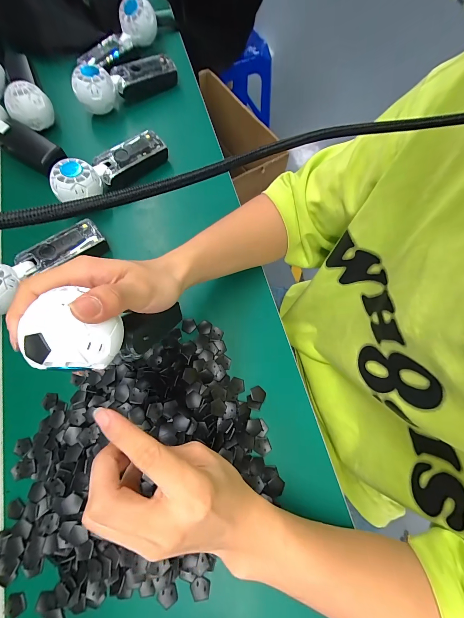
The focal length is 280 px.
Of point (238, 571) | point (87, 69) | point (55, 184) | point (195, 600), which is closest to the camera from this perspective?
point (238, 571)

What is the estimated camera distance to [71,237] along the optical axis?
1.137 feet

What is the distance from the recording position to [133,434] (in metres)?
0.17

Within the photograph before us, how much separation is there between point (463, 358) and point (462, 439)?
77 mm

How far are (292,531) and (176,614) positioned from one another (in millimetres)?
159

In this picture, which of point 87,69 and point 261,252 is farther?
point 87,69

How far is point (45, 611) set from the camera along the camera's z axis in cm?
24.9

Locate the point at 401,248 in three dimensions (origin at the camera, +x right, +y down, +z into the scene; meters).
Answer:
(0.158, -0.056, 0.265)

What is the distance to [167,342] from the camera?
13.19 inches

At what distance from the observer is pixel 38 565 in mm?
260

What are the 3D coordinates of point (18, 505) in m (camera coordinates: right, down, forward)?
(-0.222, 0.205, 0.274)

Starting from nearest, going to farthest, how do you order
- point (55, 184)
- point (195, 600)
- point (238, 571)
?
point (238, 571) < point (195, 600) < point (55, 184)

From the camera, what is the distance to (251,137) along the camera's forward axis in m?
1.12

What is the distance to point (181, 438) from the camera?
28.7 cm

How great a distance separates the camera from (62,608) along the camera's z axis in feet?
0.82

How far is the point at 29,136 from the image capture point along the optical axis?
1.325ft

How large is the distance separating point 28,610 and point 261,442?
269mm

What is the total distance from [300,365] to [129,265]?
15.45 inches

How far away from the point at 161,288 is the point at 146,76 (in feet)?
1.49

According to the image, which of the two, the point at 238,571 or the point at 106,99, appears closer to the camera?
the point at 238,571

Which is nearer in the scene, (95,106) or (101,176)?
(101,176)

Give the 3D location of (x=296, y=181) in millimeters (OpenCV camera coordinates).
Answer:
(79, -157, 346)

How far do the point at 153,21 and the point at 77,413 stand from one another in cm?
66.3
